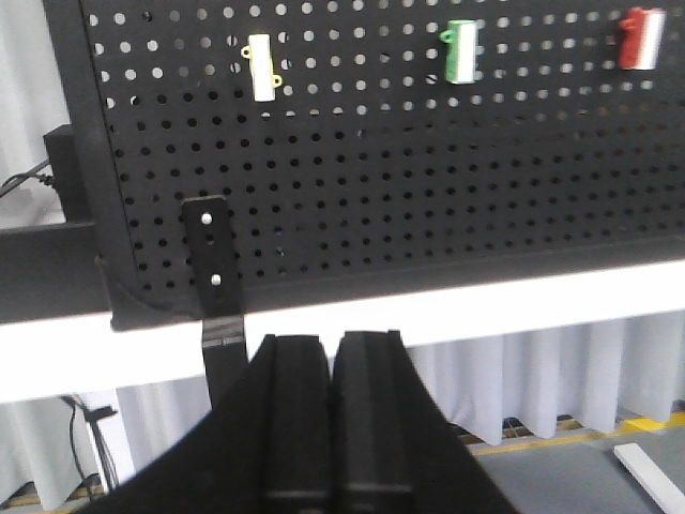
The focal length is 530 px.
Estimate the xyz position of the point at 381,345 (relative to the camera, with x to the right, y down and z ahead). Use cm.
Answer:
(1.0, 2.1, 10.2)

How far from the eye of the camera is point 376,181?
36.8cm

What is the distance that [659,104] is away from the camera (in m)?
0.380

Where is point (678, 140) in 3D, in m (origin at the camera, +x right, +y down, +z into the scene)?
(0.257, -0.069, 0.393)

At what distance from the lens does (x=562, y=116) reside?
37.3cm

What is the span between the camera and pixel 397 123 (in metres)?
0.356

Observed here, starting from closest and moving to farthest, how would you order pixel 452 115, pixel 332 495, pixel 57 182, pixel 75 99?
pixel 332 495, pixel 75 99, pixel 452 115, pixel 57 182

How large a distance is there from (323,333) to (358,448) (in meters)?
0.308

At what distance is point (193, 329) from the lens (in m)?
0.382

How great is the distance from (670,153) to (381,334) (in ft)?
1.266

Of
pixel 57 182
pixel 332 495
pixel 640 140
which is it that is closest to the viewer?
pixel 332 495

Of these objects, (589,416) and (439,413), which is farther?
(589,416)

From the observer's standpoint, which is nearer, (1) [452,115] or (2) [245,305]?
(1) [452,115]

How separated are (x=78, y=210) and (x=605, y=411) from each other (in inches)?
54.51

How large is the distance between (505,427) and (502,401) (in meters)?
0.104

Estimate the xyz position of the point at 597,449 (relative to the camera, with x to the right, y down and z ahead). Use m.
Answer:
(0.681, 0.545, 1.355)

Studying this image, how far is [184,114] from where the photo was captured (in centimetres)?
33.5

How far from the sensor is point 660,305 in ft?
1.364

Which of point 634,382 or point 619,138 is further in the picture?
point 634,382

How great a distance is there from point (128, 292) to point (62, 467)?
1114mm

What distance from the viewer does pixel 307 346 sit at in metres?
0.104

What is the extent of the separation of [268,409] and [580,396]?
4.979ft

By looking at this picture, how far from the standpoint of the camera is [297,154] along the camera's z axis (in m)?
0.354
